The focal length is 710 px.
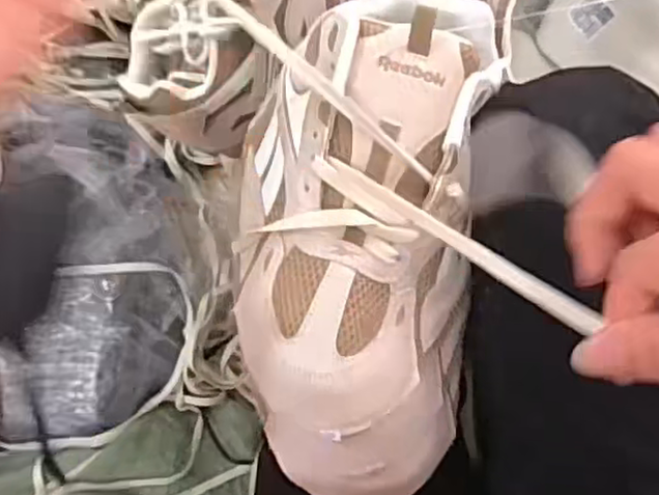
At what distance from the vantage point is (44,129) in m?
0.749

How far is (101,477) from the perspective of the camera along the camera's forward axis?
66.9 cm

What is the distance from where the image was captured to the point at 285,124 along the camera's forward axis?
0.377m

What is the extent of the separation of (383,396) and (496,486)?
13.6cm

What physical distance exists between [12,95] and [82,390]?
330 mm

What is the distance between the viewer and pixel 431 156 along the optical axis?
35.0cm

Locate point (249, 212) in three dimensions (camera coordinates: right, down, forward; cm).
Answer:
(-4.3, -1.9, 38.8)

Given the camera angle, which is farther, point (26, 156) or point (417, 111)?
point (26, 156)

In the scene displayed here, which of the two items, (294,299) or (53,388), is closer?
(294,299)

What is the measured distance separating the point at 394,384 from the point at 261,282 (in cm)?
8.3

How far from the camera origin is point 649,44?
45.9 cm

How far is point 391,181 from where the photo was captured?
346 millimetres

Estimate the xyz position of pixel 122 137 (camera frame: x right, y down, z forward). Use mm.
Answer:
(-230, -124, 807)

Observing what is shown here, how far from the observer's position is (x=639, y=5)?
1.463 feet

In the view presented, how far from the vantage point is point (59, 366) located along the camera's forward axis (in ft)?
2.238

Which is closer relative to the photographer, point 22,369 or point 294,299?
point 294,299

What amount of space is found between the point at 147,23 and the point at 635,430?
1.493 ft

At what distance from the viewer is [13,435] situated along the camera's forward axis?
695mm

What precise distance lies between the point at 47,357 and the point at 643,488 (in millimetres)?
524

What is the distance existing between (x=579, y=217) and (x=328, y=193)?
0.459 ft

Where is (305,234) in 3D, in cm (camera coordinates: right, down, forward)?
(-1.1, -0.7, 35.5)
